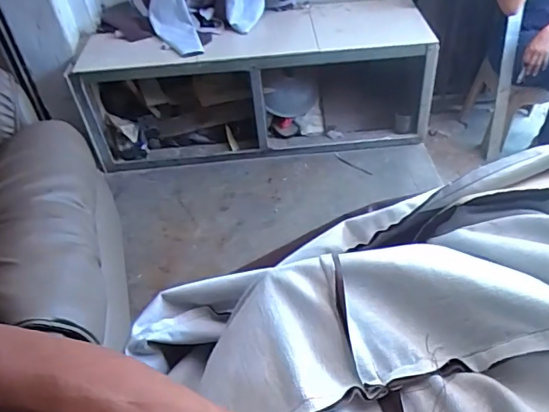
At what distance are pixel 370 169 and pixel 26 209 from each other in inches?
44.03

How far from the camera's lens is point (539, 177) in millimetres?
550

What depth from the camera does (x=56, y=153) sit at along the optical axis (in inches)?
46.19

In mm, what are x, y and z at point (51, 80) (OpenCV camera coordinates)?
(-705, -398, 1643)

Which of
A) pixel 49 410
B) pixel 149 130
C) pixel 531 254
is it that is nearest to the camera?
pixel 49 410

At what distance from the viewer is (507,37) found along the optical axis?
1.78m

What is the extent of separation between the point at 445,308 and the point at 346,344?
94 millimetres

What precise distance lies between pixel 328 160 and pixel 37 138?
0.95 m

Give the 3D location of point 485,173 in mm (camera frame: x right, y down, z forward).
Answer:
(247, -38, 563)

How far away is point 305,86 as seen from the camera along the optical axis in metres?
1.76

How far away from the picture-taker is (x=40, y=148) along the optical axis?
117.6cm

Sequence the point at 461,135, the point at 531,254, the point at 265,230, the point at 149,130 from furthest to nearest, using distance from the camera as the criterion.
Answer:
the point at 461,135
the point at 149,130
the point at 265,230
the point at 531,254

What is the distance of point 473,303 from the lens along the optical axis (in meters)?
0.41

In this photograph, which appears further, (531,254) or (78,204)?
(78,204)

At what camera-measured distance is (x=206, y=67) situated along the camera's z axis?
5.322 feet

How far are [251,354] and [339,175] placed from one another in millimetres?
1350

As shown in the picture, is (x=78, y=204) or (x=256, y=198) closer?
(x=78, y=204)

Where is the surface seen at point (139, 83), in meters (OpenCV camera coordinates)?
(-0.459, -0.419, 1.750)

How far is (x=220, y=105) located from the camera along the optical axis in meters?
1.78

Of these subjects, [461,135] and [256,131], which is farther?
[461,135]

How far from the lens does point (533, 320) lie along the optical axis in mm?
381

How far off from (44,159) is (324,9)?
1.22m

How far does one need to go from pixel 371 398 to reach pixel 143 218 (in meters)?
1.32
